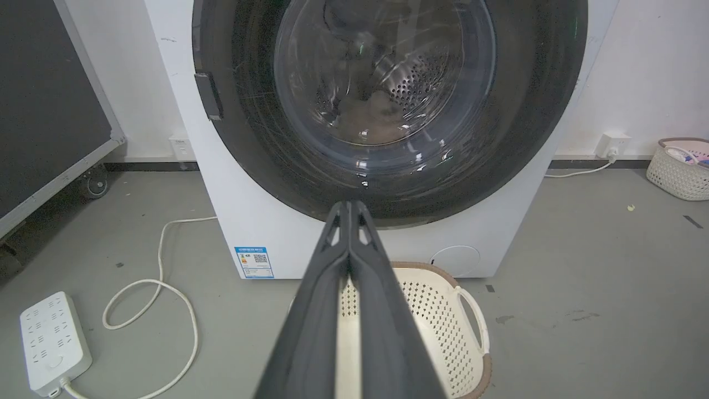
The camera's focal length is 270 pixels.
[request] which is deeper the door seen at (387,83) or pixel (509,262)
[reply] Pixel (509,262).
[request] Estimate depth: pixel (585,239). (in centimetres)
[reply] About 78.6 centimetres.
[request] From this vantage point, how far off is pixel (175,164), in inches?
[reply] About 43.4 inches.
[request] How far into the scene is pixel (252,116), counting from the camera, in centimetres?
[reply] About 39.2 centimetres.
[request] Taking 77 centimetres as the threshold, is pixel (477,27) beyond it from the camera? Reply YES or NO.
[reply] NO.
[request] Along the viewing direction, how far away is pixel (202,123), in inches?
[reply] About 16.3 inches.
